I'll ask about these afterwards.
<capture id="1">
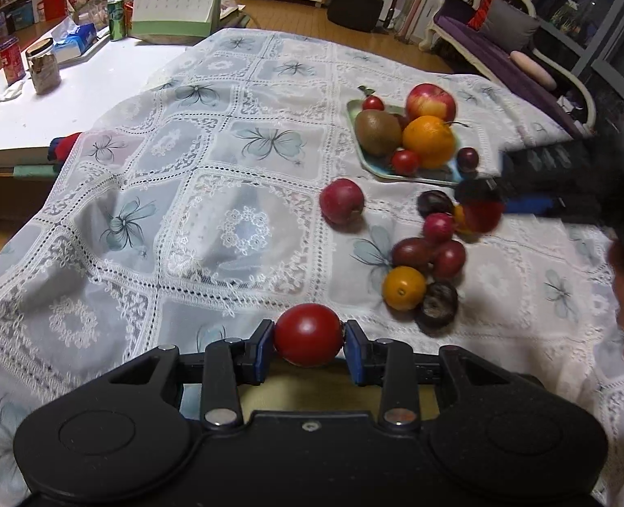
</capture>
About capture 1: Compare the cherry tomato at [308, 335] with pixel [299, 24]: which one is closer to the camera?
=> the cherry tomato at [308, 335]
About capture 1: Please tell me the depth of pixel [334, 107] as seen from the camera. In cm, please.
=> roughly 38.2 centimeters
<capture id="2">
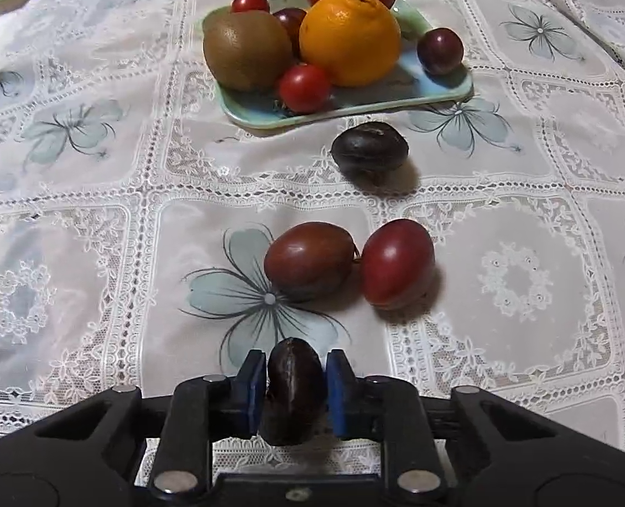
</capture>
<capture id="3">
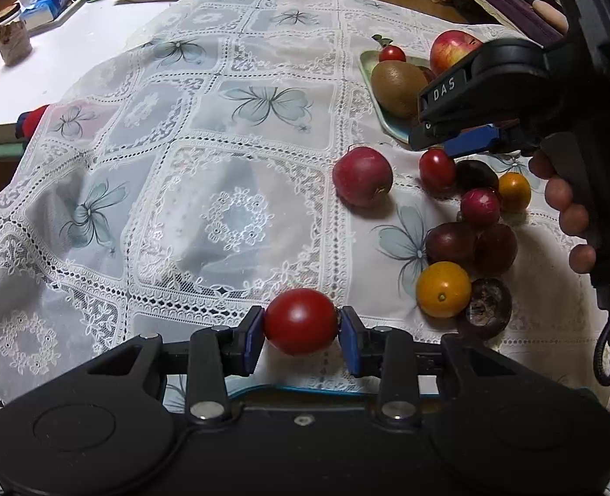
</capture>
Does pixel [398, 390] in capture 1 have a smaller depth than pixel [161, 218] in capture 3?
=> yes
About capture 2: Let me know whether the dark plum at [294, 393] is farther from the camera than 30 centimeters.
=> no
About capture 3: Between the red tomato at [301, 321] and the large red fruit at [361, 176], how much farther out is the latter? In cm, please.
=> roughly 7.1 centimeters
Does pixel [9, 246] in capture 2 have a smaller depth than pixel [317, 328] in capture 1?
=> no
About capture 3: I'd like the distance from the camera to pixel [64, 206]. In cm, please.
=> roughly 21.0 centimeters
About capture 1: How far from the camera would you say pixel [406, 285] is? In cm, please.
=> roughly 23.9 centimeters
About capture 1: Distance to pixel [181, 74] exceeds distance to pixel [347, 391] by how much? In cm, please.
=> roughly 27.5 centimeters
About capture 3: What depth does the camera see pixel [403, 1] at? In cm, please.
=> roughly 156.8 centimeters
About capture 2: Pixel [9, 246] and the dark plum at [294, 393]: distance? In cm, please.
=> roughly 18.2 centimeters
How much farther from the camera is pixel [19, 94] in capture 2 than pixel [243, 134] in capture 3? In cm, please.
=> 4.3 centimeters
